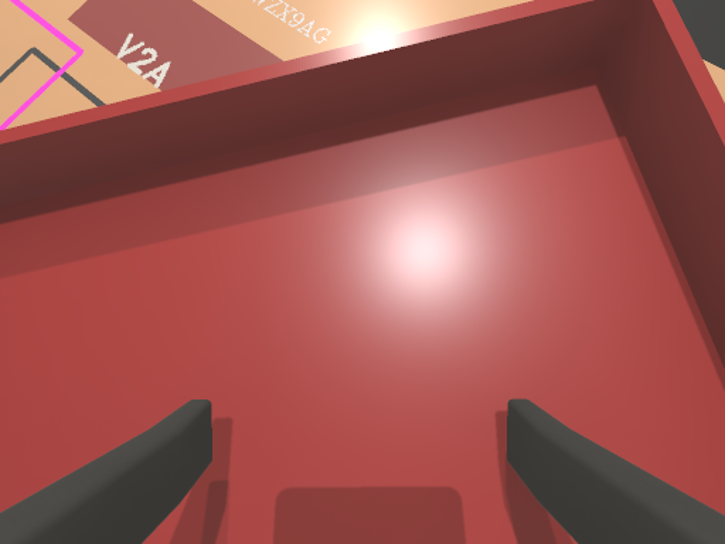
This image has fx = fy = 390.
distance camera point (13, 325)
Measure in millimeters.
About 172 millimeters
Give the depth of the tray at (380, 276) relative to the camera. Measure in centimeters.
About 16.2 centimeters
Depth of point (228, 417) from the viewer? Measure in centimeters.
About 15.4 centimeters
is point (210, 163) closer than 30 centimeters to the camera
Yes
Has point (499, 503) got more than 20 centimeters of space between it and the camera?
No
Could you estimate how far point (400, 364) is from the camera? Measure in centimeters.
About 15.3 centimeters
